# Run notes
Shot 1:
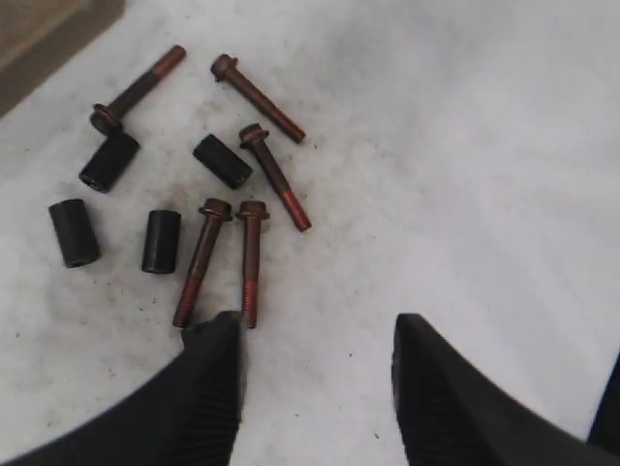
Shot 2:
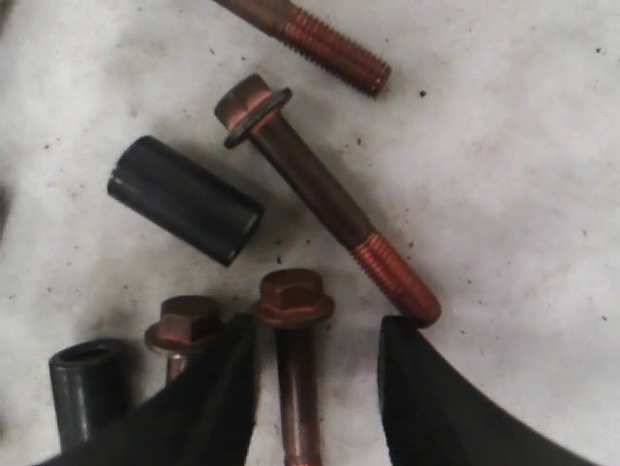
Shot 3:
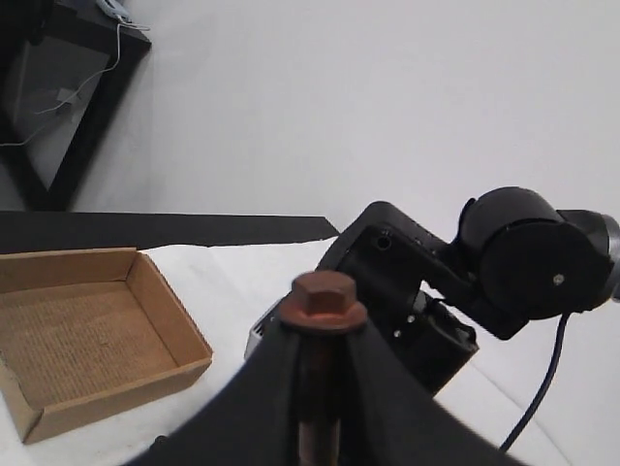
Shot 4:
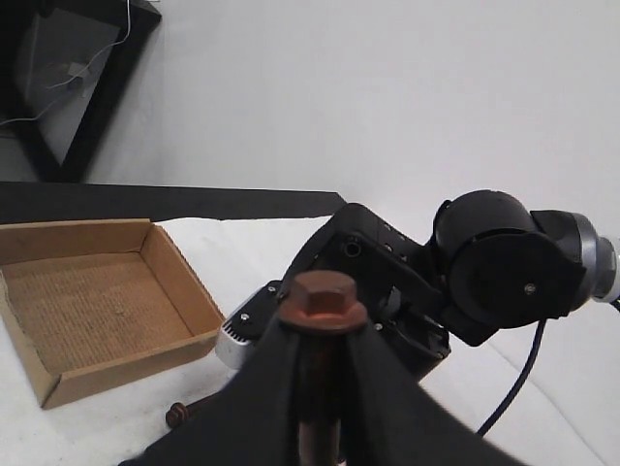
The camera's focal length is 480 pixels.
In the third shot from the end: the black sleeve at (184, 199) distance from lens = 0.111 m
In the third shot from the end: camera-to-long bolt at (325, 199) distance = 0.115 m
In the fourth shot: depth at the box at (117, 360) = 0.362 m
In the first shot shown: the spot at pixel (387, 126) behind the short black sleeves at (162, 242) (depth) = 0.077 m
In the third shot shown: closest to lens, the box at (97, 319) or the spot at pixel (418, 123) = The box at (97, 319)
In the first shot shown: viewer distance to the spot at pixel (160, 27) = 0.316 m
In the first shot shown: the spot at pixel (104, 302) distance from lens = 0.262 m
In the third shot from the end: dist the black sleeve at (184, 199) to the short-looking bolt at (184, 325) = 0.030 m
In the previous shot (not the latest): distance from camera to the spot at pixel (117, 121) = 1.377 m
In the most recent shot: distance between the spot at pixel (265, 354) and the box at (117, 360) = 0.313 m
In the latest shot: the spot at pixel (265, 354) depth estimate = 0.093 m
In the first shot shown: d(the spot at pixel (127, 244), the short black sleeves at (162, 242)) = 0.024 m
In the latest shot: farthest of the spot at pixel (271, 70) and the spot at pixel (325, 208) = The spot at pixel (271, 70)
